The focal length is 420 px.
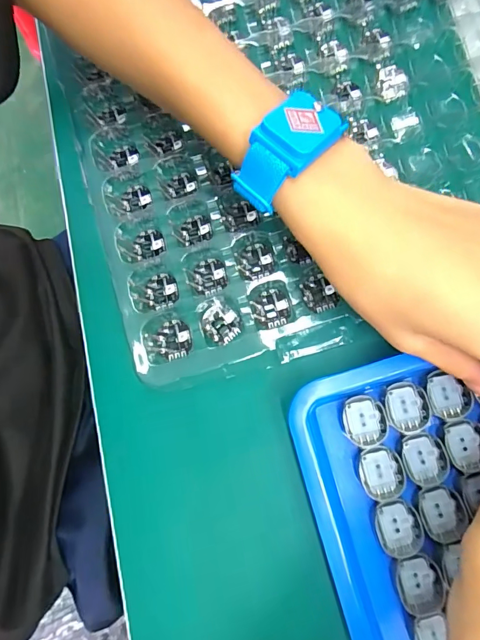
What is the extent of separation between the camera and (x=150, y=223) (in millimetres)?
267

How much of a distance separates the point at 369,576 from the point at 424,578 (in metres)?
0.030

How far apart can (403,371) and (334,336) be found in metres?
0.044

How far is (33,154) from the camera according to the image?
3.488ft

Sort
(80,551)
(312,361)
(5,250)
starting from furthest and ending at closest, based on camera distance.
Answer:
(5,250) > (80,551) > (312,361)

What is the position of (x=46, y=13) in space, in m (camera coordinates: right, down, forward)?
(-0.097, -0.155, 0.199)

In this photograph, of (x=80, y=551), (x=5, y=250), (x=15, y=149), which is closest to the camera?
(x=80, y=551)

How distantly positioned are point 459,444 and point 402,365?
59 millimetres

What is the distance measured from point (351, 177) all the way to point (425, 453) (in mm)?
166

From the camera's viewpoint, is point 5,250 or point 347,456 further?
point 5,250

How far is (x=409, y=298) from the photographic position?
0.172m

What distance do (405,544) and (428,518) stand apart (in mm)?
19

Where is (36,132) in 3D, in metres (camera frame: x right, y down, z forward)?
(-0.521, -0.488, 1.056)

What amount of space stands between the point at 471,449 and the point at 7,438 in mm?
316

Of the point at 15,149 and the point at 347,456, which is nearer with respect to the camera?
the point at 347,456

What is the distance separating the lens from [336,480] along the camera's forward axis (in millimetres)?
254

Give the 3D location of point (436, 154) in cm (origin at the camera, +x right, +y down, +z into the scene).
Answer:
(13.5, -11.4, 26.8)

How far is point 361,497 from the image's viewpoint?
9.87 inches

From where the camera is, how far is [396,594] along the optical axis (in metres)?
0.241

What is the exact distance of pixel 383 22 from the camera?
27.0 centimetres

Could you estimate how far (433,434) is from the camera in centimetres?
24.7

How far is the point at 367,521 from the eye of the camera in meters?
0.248

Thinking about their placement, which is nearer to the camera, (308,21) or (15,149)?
(308,21)
